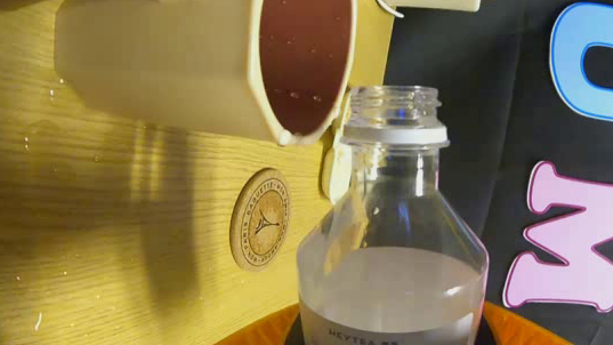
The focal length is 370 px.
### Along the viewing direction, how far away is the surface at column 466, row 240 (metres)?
0.101 metres.

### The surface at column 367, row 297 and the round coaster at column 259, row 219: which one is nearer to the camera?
The surface at column 367, row 297.

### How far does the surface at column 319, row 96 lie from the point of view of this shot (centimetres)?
13.9 centimetres.

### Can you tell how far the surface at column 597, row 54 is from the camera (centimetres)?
55.3 centimetres.

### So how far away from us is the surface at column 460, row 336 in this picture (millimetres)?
95 millimetres.

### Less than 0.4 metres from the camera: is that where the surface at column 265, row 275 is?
Yes.

